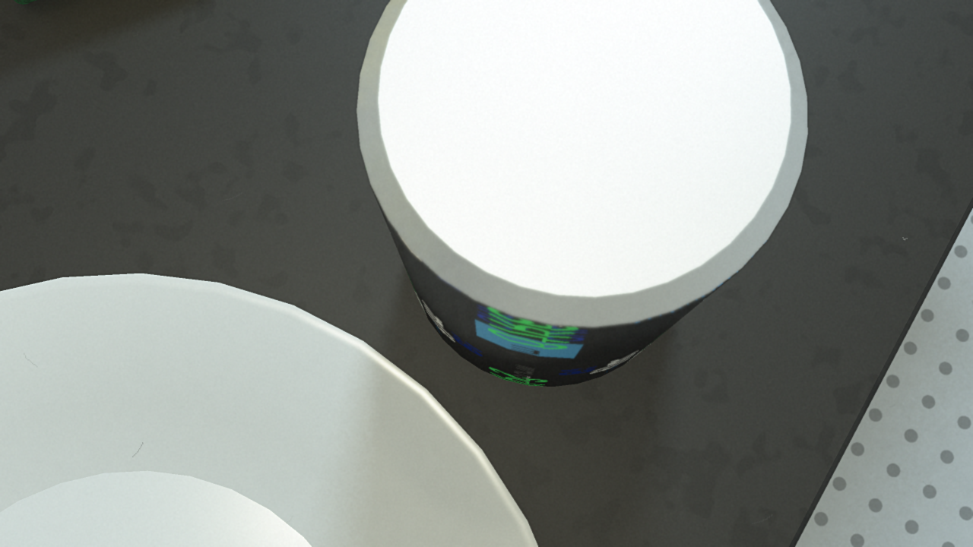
Could you estimate how far the can at 577,166 is from the camera (centimeters)? Return JSON.
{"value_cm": 14.8}

Is the spot at pixel 651,305 in excess of 8cm from the lens? Return JSON.
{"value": true}

Give the depth of the spot at pixel 454,102 relative to the camera. Answer in centimeters. Return JSON.
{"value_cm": 15.0}

Camera-to-spot at pixel 439,298 range (centimeters)? Return JSON.
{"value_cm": 17.3}

How much distance separates the camera from the spot at pixel 785,42 (centimeters)? Return JSON.
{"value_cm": 15.4}

Along the viewing direction, how far away is the spot at pixel 665,104 (centimeters)? Return JSON.
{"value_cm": 15.0}

Camera-to-spot at pixel 409,264 range (centimeters)? Return JSON.
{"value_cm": 17.5}

